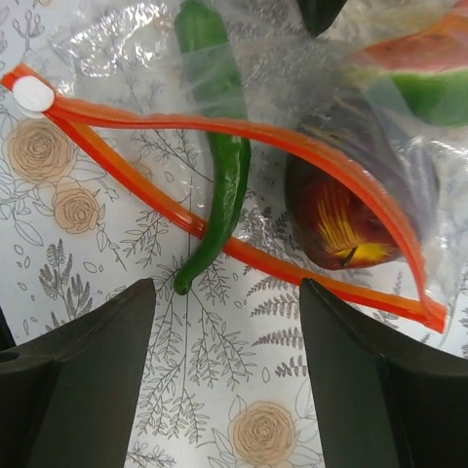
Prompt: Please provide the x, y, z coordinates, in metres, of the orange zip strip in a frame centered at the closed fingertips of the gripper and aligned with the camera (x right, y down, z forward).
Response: (-0.065, -0.071, 0.013)

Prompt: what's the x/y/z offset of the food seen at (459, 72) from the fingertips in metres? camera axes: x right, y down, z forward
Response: (0.103, -0.092, 0.018)

